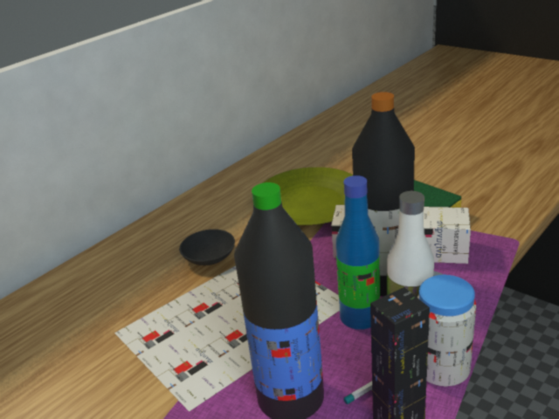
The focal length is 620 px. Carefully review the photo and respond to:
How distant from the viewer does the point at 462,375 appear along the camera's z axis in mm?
796

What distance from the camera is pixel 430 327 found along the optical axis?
760 mm

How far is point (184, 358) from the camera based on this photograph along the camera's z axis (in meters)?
0.893

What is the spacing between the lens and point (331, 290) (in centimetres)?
99.3

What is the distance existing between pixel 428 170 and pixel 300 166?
273mm

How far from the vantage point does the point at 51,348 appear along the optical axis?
36.94 inches

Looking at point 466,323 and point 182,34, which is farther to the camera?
point 182,34

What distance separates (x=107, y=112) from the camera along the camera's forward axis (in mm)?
1150

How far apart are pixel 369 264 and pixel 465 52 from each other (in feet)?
4.120

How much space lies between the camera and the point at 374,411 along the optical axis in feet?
2.465

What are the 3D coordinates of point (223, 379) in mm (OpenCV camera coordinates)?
(-77, 232, 852)

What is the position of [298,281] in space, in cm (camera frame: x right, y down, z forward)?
(2.0, 7.8, 67.4)

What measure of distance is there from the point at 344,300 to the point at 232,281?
0.221 meters

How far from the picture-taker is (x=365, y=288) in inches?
34.28

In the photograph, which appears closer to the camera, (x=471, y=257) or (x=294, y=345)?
(x=294, y=345)

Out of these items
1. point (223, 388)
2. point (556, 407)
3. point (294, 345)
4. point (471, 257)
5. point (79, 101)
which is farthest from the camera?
point (556, 407)

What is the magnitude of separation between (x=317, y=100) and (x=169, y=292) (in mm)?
788
